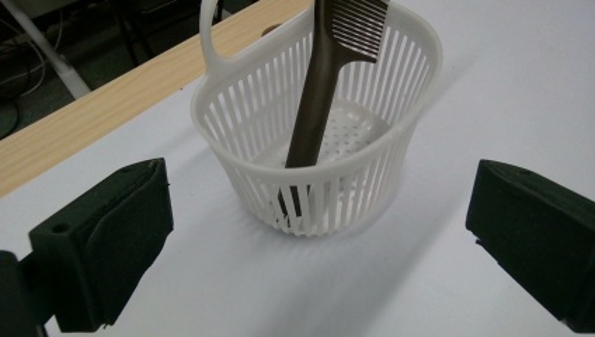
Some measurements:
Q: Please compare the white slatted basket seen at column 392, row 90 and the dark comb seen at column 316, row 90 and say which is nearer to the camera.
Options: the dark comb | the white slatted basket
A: the dark comb
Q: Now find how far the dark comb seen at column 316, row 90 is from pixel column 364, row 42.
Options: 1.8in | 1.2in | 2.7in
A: 1.8in
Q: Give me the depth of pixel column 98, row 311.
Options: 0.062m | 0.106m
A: 0.062m
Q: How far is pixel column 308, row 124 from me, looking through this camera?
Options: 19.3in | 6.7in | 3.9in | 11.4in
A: 6.7in
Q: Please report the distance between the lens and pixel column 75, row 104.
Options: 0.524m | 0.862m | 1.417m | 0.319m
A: 0.319m
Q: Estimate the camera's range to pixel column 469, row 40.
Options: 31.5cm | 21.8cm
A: 31.5cm
